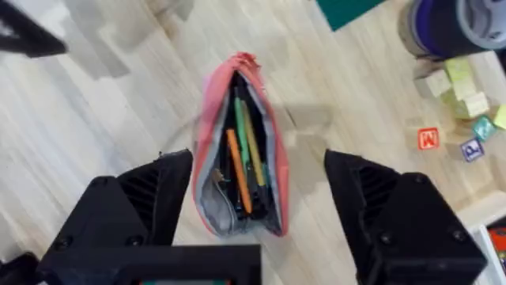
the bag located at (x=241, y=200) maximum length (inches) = 9
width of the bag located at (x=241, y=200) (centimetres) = 10
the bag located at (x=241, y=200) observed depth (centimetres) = 39
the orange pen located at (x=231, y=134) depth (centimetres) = 36
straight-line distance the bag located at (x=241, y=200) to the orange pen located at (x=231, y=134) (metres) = 0.09
